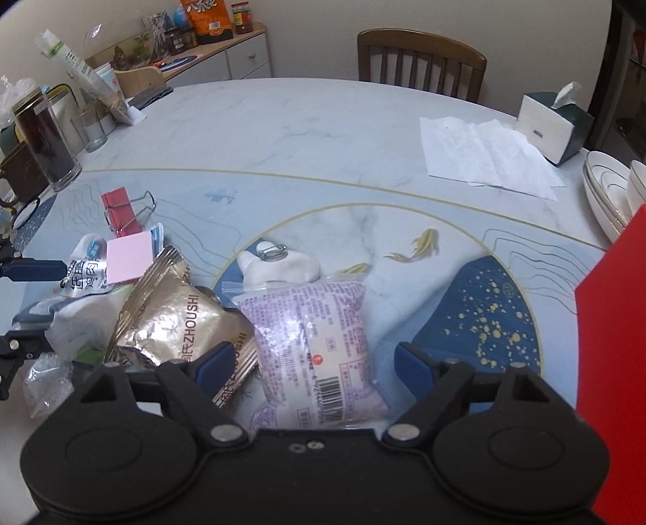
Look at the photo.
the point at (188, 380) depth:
8.2 cm.
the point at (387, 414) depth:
15.6 cm.
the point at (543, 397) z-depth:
6.3 cm.
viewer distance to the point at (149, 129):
41.1 cm.
